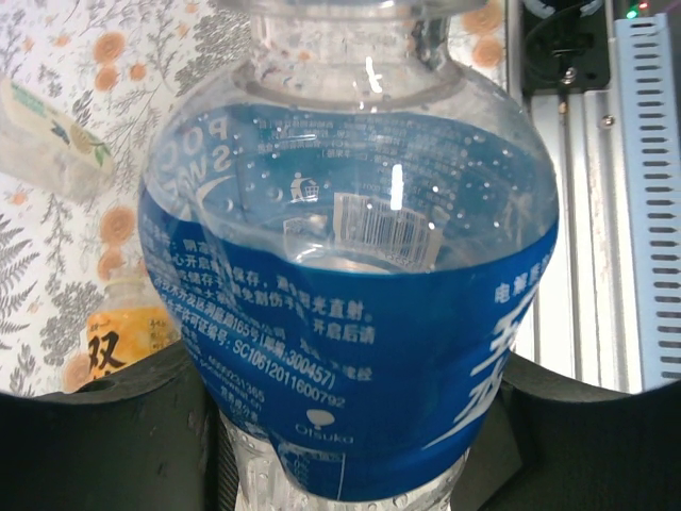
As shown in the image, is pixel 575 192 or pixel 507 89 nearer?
pixel 575 192

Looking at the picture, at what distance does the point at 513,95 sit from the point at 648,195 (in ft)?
0.454

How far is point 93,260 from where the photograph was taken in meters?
0.414

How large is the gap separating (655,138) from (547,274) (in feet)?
0.480

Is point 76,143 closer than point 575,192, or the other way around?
point 575,192

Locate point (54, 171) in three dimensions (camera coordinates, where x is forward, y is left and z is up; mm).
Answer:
(375, 256, 77)

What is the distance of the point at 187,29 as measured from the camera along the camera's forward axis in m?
0.455

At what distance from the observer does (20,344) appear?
0.408 metres

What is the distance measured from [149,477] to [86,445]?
2.1cm

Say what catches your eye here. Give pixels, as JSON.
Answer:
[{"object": "blue bottle", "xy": [351, 319]}]

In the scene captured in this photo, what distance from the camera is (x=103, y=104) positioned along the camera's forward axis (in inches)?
17.86

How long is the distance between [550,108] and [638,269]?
0.506 feet

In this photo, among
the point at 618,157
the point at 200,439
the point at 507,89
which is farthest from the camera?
the point at 507,89

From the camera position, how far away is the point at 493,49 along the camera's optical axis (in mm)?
384

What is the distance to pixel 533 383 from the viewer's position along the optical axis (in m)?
0.076

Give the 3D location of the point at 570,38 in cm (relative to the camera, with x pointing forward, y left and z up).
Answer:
(36.1, -20.5, 19.0)

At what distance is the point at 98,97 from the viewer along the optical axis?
458 mm

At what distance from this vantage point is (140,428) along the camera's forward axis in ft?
0.210
